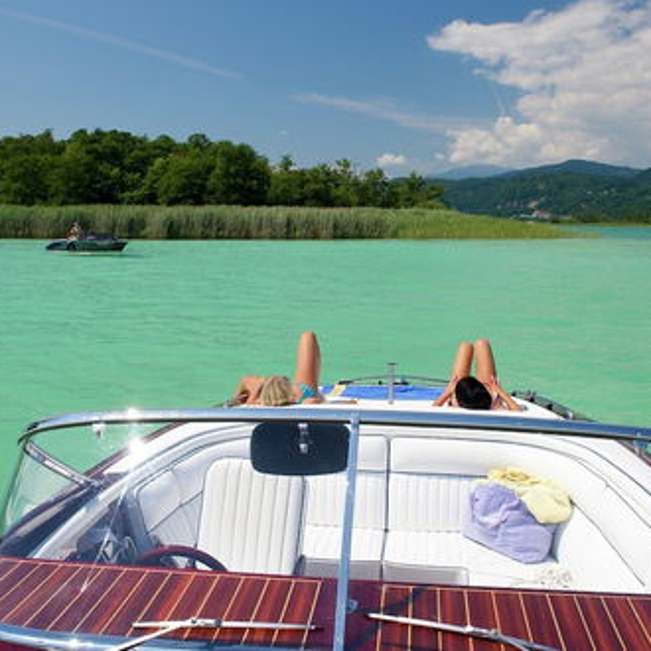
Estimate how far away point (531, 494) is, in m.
2.494
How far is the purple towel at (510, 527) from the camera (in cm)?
245.1
